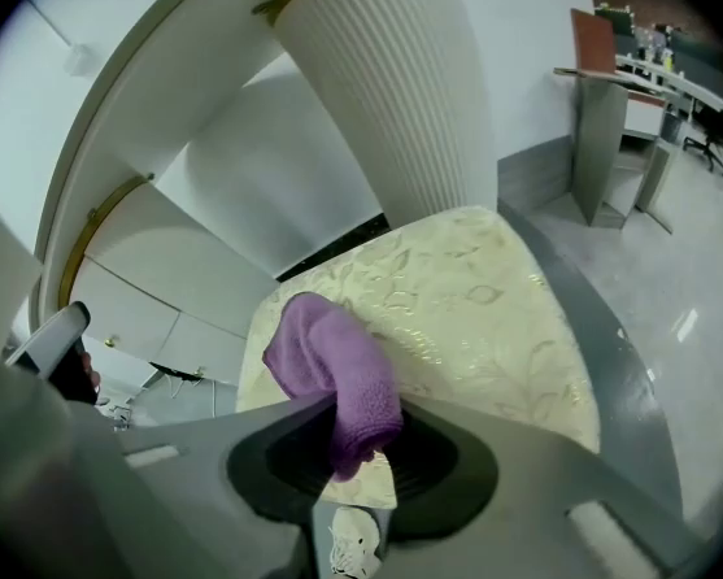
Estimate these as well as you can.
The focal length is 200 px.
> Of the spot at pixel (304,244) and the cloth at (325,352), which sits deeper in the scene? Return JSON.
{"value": "spot at pixel (304,244)"}
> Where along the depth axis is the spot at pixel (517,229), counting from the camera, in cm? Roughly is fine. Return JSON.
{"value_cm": 57}
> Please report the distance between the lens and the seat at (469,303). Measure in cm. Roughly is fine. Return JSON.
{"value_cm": 13}
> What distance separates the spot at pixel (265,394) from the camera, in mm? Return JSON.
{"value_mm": 175}
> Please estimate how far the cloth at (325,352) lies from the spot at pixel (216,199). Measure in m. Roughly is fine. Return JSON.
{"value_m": 0.78}
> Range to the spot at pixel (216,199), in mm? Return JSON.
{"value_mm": 581}
